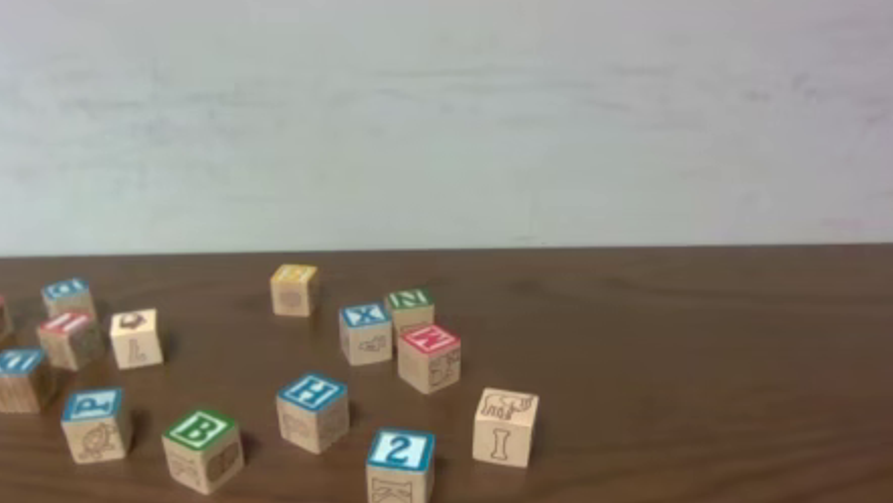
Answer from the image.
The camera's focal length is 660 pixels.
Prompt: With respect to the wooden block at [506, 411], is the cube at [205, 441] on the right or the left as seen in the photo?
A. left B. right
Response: A

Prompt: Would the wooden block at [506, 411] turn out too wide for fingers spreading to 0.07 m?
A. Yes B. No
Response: B

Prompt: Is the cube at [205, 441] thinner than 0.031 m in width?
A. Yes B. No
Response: B

